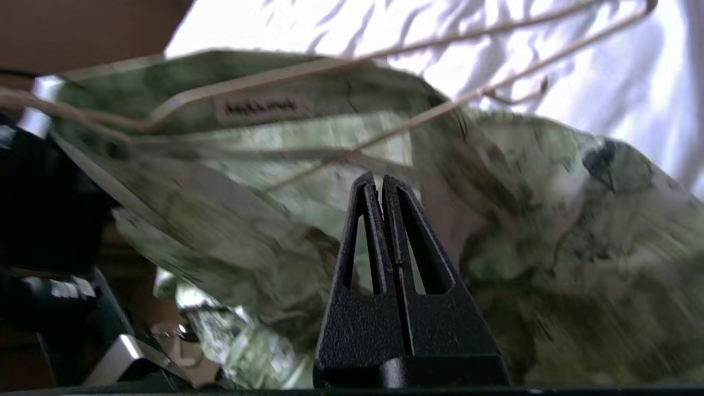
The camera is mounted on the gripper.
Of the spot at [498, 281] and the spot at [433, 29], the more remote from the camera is the spot at [433, 29].
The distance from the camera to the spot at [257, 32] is 58 centimeters.
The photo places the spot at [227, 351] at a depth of 47 centimeters.
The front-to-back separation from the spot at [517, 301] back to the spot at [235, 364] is 19 centimeters.
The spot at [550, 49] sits 32 centimeters from the camera.
